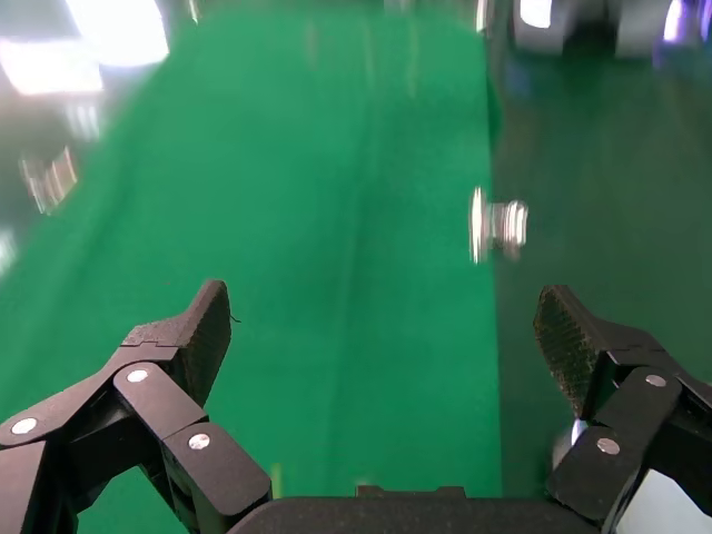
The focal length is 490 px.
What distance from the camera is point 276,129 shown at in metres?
0.623

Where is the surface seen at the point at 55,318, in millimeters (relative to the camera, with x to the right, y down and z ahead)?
(-295, 51, 472)

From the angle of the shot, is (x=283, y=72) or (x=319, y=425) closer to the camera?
(x=319, y=425)

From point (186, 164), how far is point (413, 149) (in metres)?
0.279

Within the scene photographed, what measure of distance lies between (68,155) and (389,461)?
518 millimetres

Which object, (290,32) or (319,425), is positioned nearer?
(319,425)

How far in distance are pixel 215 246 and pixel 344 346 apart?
184mm

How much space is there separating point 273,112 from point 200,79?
12.9cm

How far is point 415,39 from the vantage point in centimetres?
73.0

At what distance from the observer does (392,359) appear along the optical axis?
44.7 centimetres

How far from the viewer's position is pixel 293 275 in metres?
0.500

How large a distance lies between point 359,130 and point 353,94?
0.240ft

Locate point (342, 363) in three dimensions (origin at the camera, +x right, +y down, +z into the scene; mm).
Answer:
(-13, 89, 445)

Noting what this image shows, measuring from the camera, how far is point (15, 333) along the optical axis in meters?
0.462

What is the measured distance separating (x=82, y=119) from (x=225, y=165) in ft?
0.692

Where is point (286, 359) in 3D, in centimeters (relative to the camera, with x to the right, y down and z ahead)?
(-6.4, 8.6, 44.7)

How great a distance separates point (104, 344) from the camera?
459mm

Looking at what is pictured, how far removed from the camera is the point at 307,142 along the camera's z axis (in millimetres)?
609

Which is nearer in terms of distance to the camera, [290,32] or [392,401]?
[392,401]

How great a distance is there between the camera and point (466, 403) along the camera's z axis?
0.426m

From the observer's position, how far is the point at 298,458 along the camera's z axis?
39.9 centimetres
